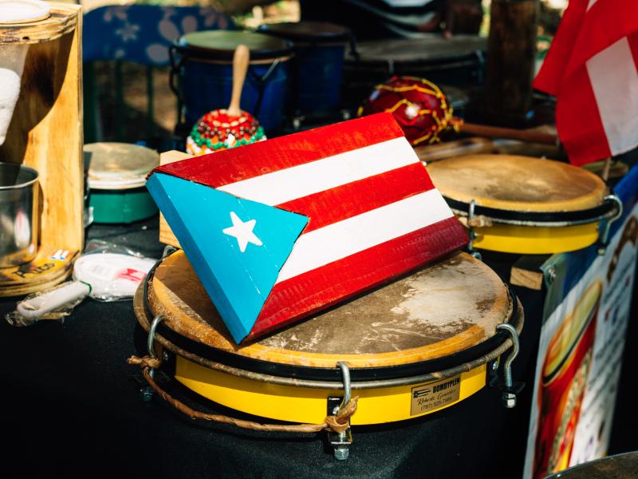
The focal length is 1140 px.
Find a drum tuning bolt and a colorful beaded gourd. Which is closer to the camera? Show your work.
Drum tuning bolt: at (333, 409), depth ~ 78.9 cm
Colorful beaded gourd: at (412, 108), depth ~ 128.5 cm
Comparison: 78.9 < 128.5
Closer: drum tuning bolt
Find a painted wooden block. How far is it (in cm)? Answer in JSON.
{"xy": [305, 221], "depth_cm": 85.4}
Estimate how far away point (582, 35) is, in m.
1.204
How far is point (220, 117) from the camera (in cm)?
115.4
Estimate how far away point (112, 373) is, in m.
0.889
